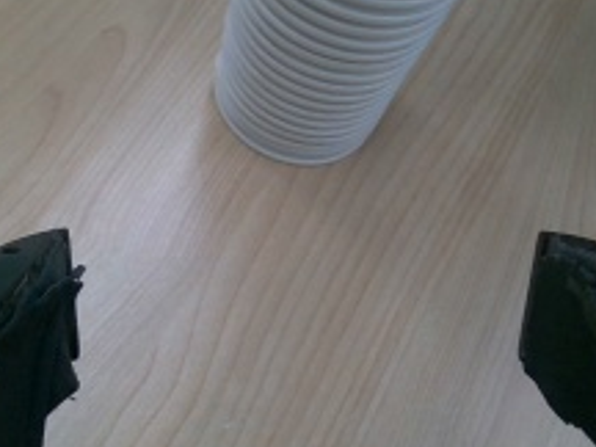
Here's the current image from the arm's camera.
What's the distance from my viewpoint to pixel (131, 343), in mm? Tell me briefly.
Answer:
It's roughly 202 millimeters from the lens.
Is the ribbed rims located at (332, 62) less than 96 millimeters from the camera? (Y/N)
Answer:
N
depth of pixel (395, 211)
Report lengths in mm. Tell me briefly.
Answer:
254 millimeters from the camera.
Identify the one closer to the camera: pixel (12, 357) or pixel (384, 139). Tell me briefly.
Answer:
Pixel (12, 357).
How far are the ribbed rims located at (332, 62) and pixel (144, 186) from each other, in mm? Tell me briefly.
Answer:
roughly 86 millimeters
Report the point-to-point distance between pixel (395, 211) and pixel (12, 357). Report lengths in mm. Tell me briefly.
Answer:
About 198 millimeters, straight-line.
